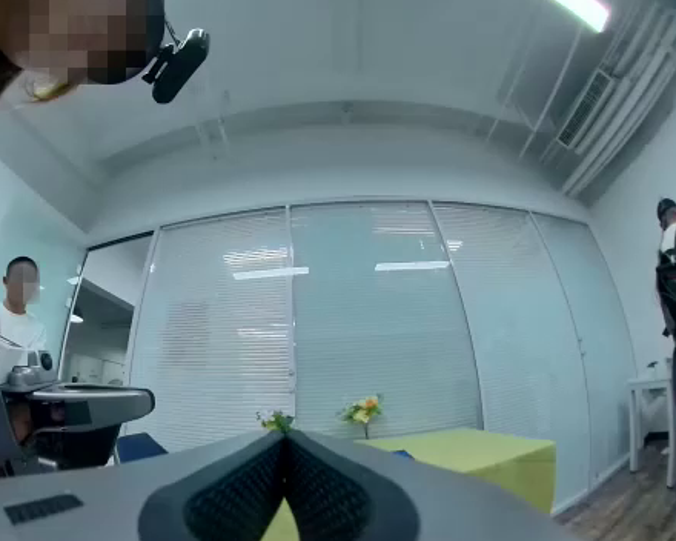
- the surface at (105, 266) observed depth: 153.0 centimeters
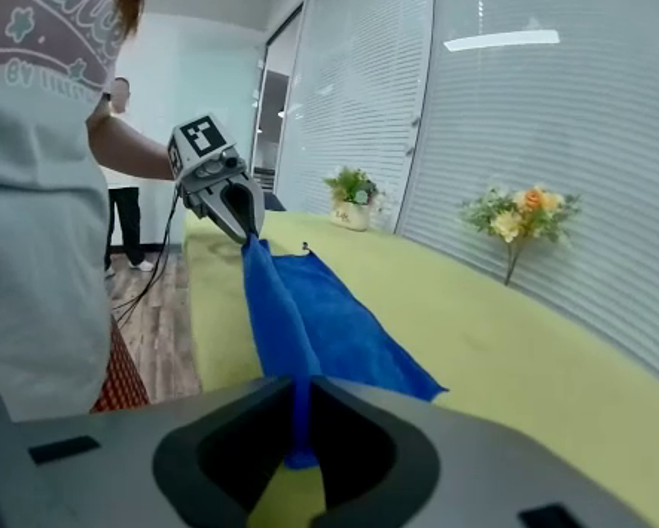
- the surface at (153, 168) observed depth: 30.7 centimeters
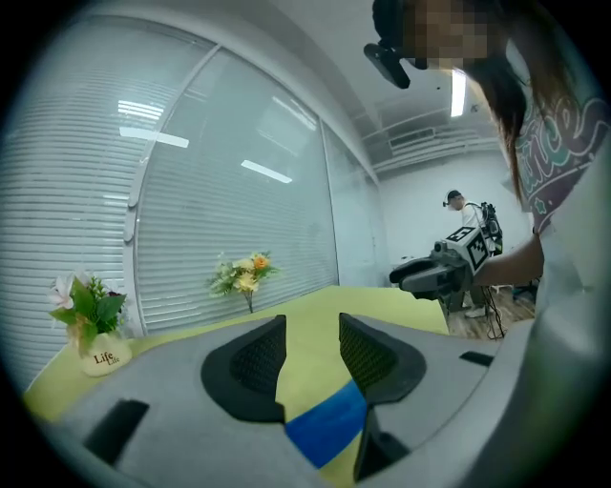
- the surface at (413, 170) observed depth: 246.0 centimeters
